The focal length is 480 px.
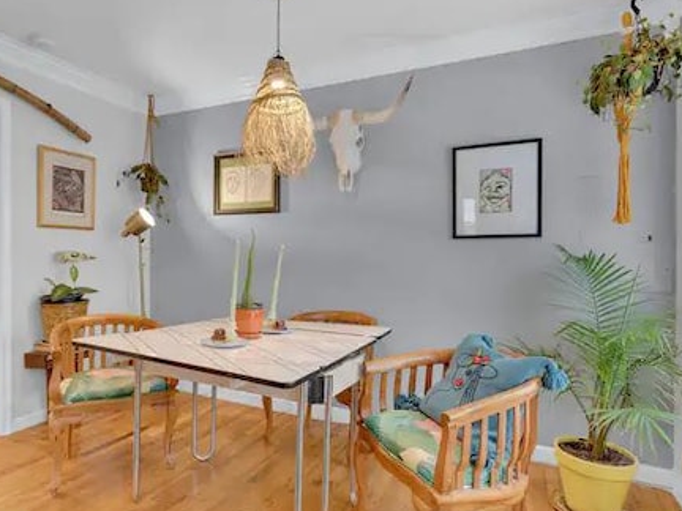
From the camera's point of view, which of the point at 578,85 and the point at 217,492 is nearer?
the point at 217,492

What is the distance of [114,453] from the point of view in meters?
2.57

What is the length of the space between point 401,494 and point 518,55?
2.43m

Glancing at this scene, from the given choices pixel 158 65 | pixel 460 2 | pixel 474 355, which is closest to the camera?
pixel 474 355

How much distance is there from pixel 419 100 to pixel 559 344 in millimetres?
1632

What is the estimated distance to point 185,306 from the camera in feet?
12.2

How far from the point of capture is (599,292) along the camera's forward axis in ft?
8.39

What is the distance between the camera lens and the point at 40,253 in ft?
9.74

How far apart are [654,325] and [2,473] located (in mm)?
3134

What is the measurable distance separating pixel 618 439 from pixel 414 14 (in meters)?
2.47

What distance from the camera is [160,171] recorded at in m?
3.83

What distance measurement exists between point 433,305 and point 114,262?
2419 millimetres

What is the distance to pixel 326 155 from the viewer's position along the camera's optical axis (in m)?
3.28

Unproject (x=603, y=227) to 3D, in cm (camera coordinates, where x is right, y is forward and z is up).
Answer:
(134, 267, 14)

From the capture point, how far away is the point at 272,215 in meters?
3.46

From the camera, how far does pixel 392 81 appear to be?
312 cm

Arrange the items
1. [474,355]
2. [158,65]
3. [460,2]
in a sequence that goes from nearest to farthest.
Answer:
1. [474,355]
2. [460,2]
3. [158,65]

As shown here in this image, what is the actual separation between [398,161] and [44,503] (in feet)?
8.70

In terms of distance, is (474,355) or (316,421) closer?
(474,355)

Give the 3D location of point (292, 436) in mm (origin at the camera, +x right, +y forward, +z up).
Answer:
(-314, 2999, -1149)

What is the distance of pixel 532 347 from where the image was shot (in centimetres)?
280

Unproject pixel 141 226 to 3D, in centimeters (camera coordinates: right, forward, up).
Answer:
(-135, 309, 20)

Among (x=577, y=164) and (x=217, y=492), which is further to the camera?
(x=577, y=164)
